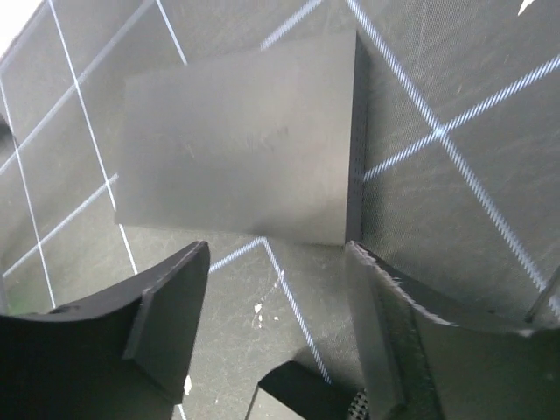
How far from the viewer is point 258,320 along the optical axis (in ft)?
0.658

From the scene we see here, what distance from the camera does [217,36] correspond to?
227mm

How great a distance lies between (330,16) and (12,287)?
0.372 metres

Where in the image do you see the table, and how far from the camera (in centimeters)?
(437,219), 15.9 centimeters

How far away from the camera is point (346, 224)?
0.509ft

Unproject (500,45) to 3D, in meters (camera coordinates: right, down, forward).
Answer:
(0.097, -0.073, 0.150)

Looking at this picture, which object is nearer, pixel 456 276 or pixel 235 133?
pixel 456 276

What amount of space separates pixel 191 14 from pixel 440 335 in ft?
0.841

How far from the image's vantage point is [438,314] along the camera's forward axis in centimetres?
7.1

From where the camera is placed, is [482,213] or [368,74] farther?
[368,74]

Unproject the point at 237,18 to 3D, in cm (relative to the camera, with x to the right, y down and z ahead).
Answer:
(-2.8, -12.4, 22.0)

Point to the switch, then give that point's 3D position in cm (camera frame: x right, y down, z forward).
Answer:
(241,166), at (-2.1, -2.3, 18.2)

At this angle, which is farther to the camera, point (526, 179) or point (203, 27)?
point (203, 27)

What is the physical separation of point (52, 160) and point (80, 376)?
0.318 m

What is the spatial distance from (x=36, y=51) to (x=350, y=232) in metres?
0.366

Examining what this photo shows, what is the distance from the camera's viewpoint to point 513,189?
14.5cm

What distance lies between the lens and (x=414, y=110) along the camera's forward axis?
0.545 feet

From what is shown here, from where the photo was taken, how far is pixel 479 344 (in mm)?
51

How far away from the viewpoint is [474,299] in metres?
0.150
